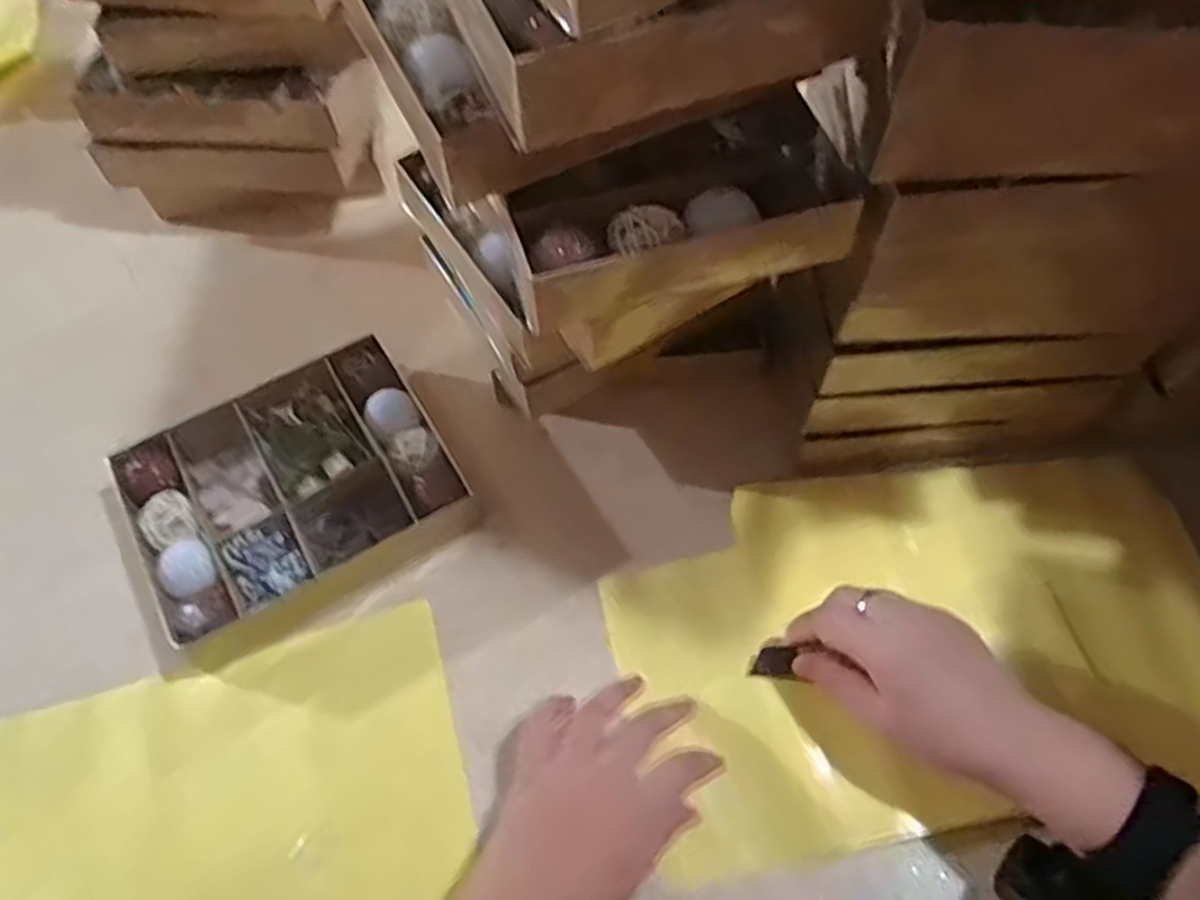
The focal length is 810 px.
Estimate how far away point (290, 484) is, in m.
0.539
